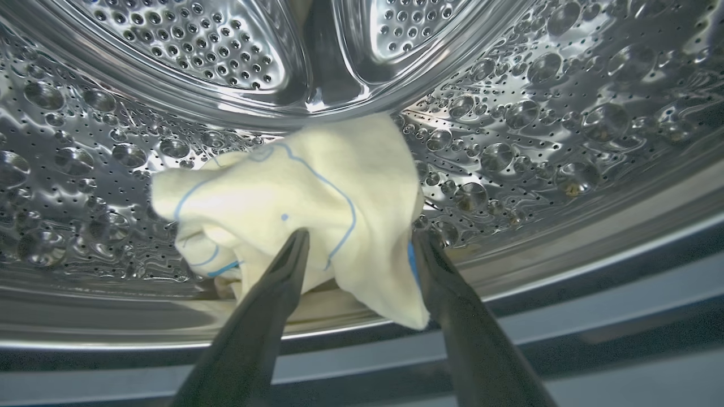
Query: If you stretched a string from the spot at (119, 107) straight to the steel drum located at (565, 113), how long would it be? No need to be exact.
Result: ~389 millimetres
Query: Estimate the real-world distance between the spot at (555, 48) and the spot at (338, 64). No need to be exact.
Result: ~210 millimetres
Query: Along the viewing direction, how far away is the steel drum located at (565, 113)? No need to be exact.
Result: ~209 millimetres
